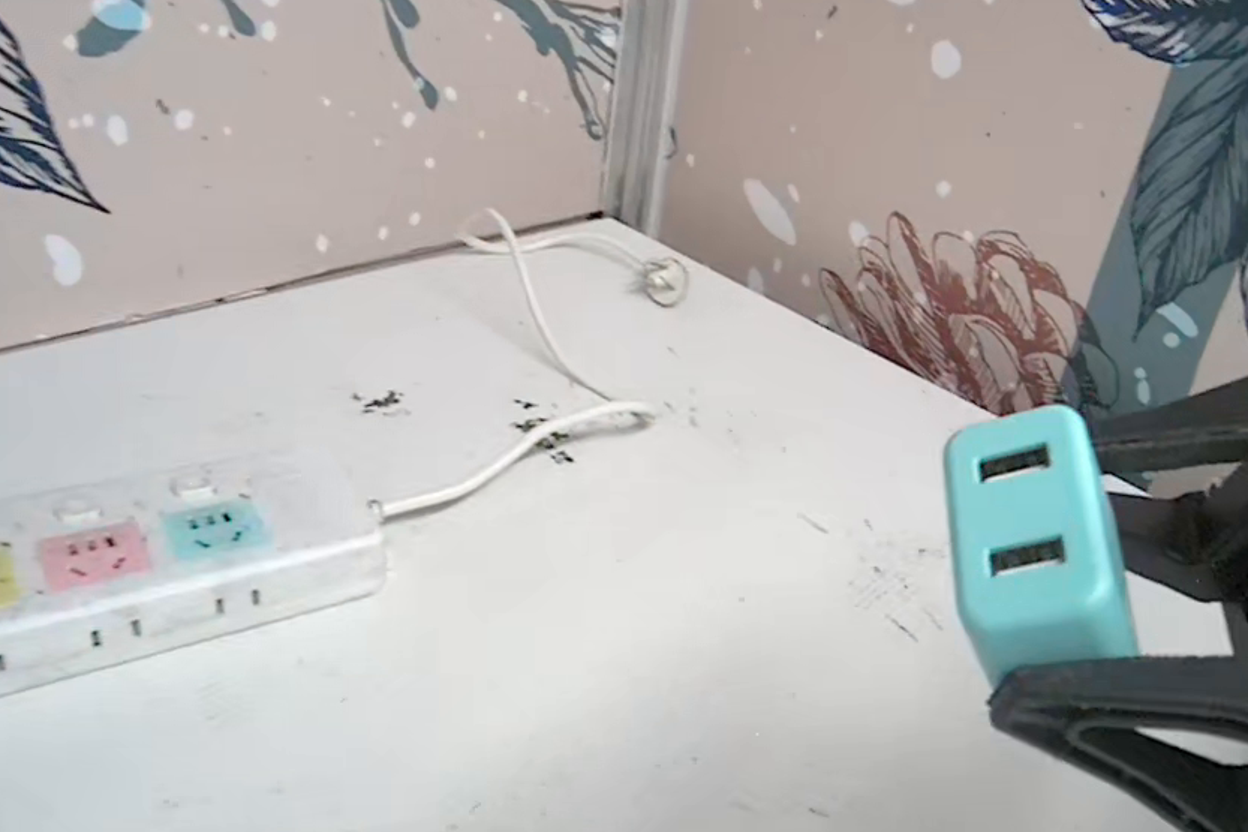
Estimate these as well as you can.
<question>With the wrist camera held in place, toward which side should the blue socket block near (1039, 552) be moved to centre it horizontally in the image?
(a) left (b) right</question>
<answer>a</answer>
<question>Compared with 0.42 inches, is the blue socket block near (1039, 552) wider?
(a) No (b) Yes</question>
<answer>b</answer>
